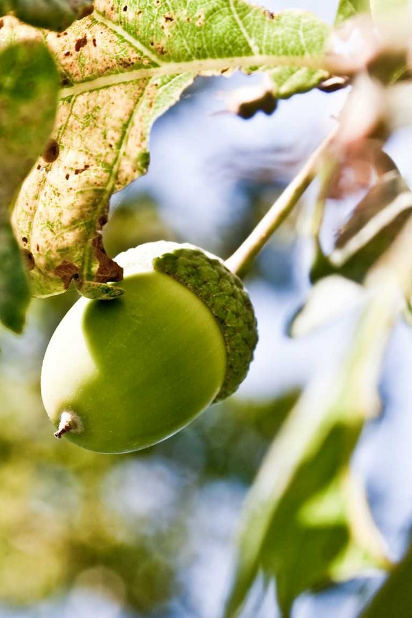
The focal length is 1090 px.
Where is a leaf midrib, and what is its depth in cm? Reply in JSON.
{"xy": [197, 69], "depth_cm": 11.1}
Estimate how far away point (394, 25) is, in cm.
10.6
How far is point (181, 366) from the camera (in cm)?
10.3
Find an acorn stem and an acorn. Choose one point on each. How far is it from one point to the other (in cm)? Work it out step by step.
Acorn stem: pixel (278, 211), depth ≈ 11.6 cm
Acorn: pixel (149, 350), depth ≈ 10.1 cm
Gap across the image ≈ 1.9 cm
Depth gap = 11.6 - 10.1 = 1.5 cm
Total distance = √(gap across the image² + depth gap²) = √(1.9² + 1.5²) = 2.4 cm
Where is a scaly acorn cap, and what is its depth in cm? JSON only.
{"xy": [211, 293], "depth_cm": 11.4}
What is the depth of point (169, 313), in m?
0.10
